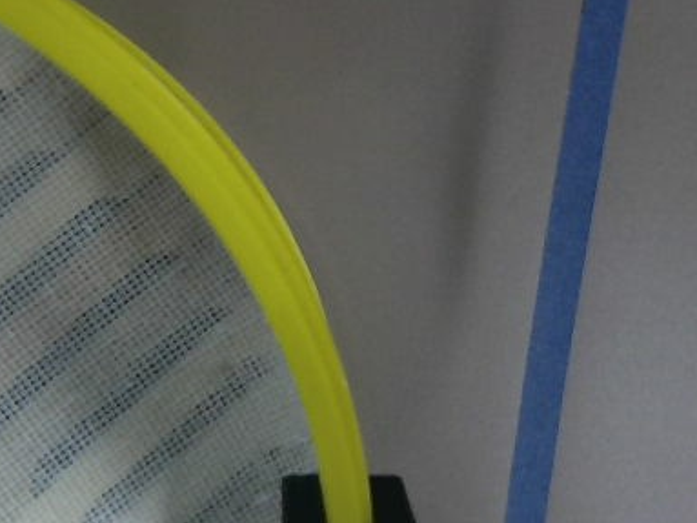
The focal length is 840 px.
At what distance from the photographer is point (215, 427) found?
0.575 ft

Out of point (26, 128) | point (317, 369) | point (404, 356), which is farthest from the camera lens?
point (404, 356)

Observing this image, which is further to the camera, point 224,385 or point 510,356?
point 510,356

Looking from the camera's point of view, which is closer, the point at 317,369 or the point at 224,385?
the point at 317,369

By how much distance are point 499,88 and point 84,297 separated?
9.9cm

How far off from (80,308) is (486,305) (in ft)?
0.293

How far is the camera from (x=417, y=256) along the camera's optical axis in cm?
18.9

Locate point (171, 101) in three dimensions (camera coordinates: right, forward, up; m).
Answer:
(-0.027, 0.127, 0.025)

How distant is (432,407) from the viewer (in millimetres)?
196

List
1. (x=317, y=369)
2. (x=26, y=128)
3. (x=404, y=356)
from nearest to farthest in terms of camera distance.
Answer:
(x=317, y=369)
(x=26, y=128)
(x=404, y=356)

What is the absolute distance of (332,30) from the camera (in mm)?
176

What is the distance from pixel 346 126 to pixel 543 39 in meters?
0.047

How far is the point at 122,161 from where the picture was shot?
6.48 inches

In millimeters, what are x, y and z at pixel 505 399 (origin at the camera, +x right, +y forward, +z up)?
(36, 199, -32)

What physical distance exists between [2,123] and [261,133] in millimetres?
53

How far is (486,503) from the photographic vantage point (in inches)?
8.00

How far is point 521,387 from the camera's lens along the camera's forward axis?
0.652 feet

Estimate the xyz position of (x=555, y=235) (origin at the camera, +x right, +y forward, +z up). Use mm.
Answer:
(46, 193, 6)

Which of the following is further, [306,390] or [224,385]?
[224,385]

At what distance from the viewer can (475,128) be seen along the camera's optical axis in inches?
7.28

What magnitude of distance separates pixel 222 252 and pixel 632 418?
0.346 ft

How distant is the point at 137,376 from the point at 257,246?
64 mm

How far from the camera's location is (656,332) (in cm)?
20.1
